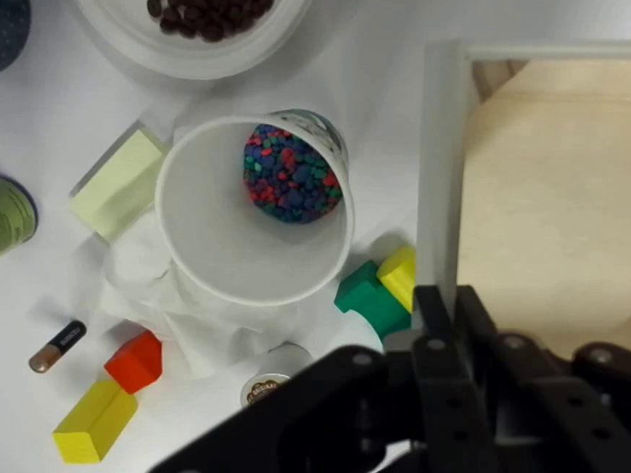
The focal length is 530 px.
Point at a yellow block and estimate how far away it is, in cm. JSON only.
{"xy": [87, 432], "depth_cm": 36.1}
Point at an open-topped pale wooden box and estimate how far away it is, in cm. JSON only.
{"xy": [616, 209], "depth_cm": 20.8}
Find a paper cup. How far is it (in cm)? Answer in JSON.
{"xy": [261, 260], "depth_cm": 27.9}
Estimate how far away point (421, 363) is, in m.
0.119
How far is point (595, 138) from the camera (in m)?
0.198
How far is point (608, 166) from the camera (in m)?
0.202
